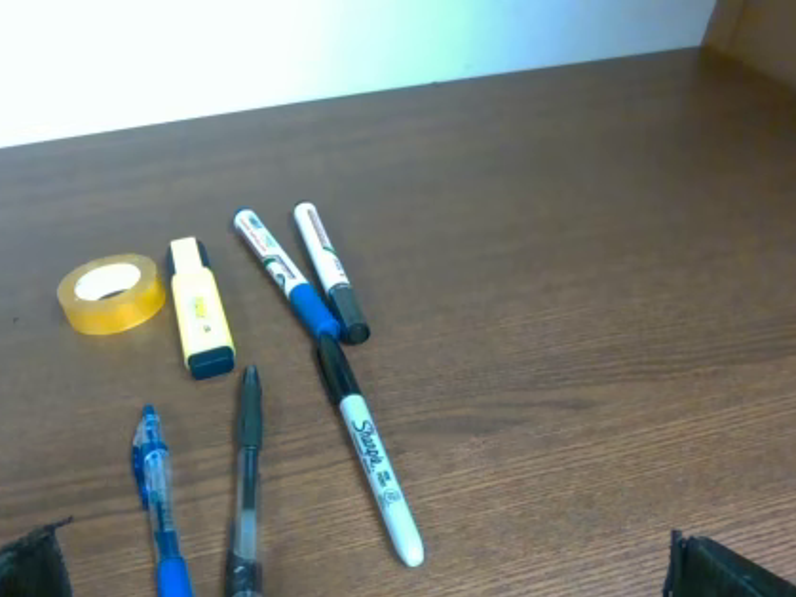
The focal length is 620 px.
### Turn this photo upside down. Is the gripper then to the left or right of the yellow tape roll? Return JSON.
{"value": "left"}

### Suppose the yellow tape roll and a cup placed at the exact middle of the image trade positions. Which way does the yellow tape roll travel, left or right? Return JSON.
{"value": "right"}

